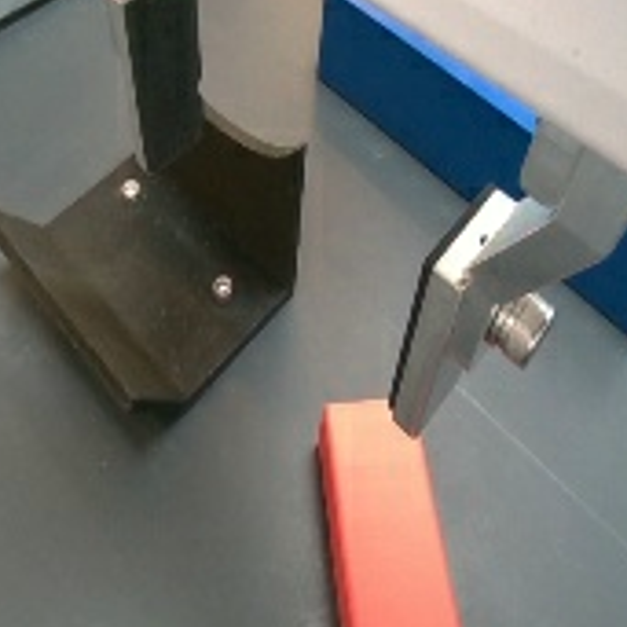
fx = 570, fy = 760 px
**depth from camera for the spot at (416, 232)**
around 33.5 cm

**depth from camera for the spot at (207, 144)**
around 28.8 cm

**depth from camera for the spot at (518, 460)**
around 27.3 cm

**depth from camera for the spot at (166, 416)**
around 26.5 cm

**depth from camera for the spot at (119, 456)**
around 25.2 cm

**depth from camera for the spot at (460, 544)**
around 25.0 cm

